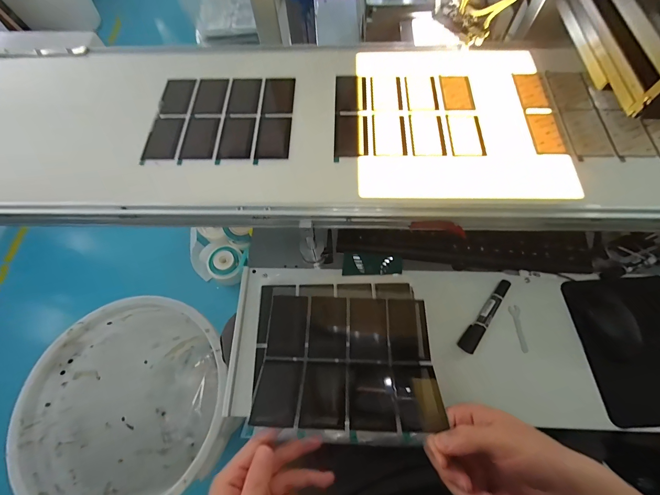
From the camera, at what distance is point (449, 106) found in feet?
1.54

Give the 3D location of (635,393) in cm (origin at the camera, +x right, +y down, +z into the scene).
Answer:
(44.8, 21.3, 43.1)

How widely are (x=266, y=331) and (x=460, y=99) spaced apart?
0.47 metres

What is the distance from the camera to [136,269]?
212.3cm

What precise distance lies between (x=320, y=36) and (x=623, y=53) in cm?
67.1

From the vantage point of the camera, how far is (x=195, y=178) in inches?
17.07

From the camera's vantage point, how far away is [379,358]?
15.55 inches

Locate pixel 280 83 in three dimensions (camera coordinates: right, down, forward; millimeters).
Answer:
(-84, -281, 501)

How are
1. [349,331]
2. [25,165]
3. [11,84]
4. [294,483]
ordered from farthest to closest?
1. [25,165]
2. [11,84]
3. [349,331]
4. [294,483]

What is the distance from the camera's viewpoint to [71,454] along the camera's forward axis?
2.317ft

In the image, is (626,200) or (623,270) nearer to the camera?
(626,200)

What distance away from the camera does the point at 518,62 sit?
20.09 inches

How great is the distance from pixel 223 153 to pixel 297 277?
9.11 inches

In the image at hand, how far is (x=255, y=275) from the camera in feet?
1.74

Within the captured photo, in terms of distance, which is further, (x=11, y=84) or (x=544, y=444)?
(x=11, y=84)

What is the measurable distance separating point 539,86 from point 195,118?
1.835 feet

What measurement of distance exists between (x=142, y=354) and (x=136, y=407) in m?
0.16

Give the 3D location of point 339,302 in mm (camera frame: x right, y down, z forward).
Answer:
(14, 80, 430)

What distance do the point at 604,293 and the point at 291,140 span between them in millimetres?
564

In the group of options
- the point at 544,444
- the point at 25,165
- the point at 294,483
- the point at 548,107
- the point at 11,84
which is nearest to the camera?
the point at 544,444

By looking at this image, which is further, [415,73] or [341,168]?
[415,73]

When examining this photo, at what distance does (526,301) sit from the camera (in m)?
0.49

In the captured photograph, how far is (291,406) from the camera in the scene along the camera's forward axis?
0.35 metres
